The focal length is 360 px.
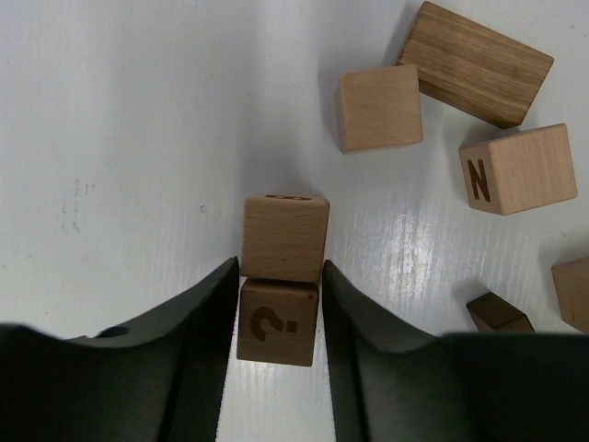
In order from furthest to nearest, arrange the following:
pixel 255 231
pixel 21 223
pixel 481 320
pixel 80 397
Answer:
1. pixel 21 223
2. pixel 481 320
3. pixel 255 231
4. pixel 80 397

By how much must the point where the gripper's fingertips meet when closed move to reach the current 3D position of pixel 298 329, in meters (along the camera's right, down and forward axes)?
(0.008, 0.021, -0.016)

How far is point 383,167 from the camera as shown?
169 millimetres

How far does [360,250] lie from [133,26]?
0.150 meters

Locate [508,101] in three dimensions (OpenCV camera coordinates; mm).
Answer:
(90, -51, 149)

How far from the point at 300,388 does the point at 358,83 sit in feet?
0.490

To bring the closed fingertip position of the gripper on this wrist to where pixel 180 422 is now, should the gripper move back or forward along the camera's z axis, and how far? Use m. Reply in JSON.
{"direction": "back", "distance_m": 0.074}

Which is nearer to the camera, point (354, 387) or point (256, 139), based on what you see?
point (354, 387)

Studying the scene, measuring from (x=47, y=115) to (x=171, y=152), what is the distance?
0.064 m

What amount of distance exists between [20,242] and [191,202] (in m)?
0.093

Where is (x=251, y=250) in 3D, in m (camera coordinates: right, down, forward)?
(-0.015, 0.010, 0.134)

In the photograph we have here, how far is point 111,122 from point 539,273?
219mm

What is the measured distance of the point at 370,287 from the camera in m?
0.177

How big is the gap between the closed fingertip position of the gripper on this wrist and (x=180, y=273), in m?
0.060

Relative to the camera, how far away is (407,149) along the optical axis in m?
0.167

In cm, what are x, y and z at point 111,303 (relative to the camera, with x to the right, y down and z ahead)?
(-9.4, 4.1, 18.5)

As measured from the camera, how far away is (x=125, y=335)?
72mm

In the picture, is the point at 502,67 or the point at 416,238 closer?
the point at 502,67

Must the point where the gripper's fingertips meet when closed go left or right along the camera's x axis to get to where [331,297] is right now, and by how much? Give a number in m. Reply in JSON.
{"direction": "right", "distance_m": 0.017}

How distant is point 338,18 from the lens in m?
0.160

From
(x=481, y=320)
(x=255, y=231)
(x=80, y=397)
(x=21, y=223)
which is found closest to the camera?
(x=80, y=397)

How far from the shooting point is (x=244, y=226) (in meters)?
0.134

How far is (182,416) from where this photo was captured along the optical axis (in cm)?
7.6

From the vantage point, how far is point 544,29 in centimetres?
15.7

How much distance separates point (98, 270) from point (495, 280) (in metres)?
0.198

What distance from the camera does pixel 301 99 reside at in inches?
6.54

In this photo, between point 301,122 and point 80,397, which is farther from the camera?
point 301,122
